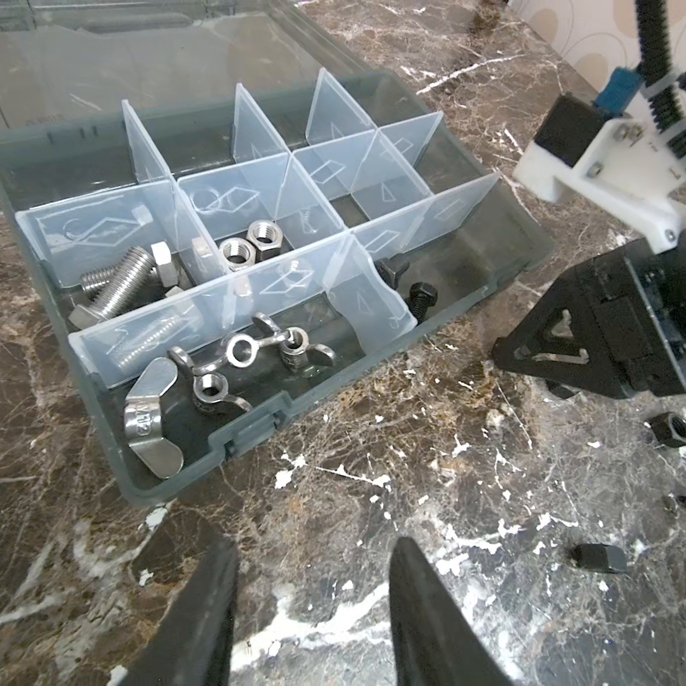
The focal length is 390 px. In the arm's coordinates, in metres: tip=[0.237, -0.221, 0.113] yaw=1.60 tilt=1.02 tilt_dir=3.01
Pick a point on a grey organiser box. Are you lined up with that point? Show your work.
Grey organiser box: pixel (140, 115)
Spot straight below the gripper: (259, 570)
Error right in the picture ≈ -0.093 m
Error up in the picture ≈ 0.222 m
Picture right, in the arm's axes = (cos(yaw), sin(yaw)) = (cos(1.60), sin(1.60)) = (-0.029, 1.000)
Picture up, in the arm's axes = (-sin(yaw), cos(yaw)) = (-1.000, -0.029)
Move = error right · picture right + error up · picture up = -0.093 · (-0.029, 1.000) + 0.222 · (-1.000, -0.029) = (-0.219, -0.099) m
Target = tip + move = (0.237, -0.221) + (-0.219, -0.099) = (0.018, -0.320) m
Length of the move = √((-0.219)² + (-0.099)²) = 0.240 m
Lined up (within 0.02 m)? 0.240 ≥ 0.02, so no
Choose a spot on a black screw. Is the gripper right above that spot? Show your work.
Black screw: pixel (422, 291)
Spot straight below the gripper: (259, 570)
Error right in the picture ≈ 0.098 m
Error up in the picture ≈ 0.154 m
Picture right, in the arm's axes = (cos(yaw), sin(yaw)) = (cos(1.60), sin(1.60)) = (-0.029, 1.000)
Picture up, in the arm's axes = (-sin(yaw), cos(yaw)) = (-1.000, -0.029)
Move = error right · picture right + error up · picture up = 0.098 · (-0.029, 1.000) + 0.154 · (-1.000, -0.029) = (-0.157, 0.094) m
Target = tip + move = (0.237, -0.221) + (-0.157, 0.094) = (0.080, -0.127) m
Length of the move = √((-0.157)² + 0.094²) = 0.183 m
Lined up (within 0.02 m)? 0.183 ≥ 0.02, so no
